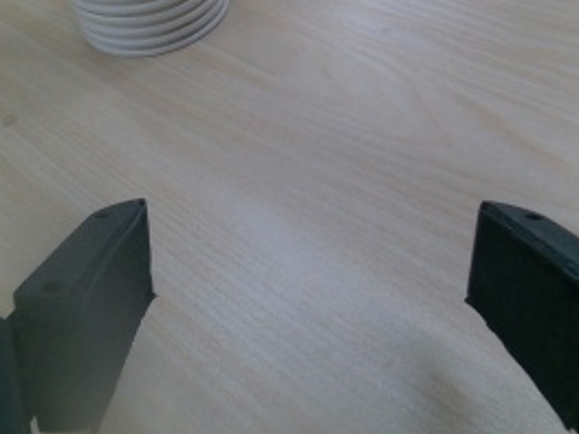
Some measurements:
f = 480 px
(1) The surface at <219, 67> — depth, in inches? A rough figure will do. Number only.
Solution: 8
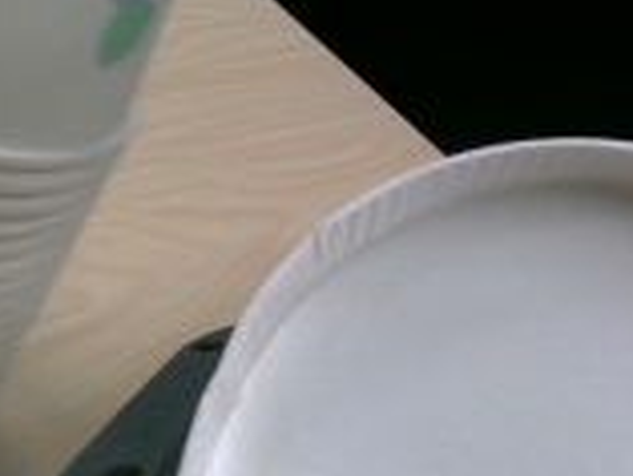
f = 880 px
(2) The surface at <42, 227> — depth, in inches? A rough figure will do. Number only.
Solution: 7
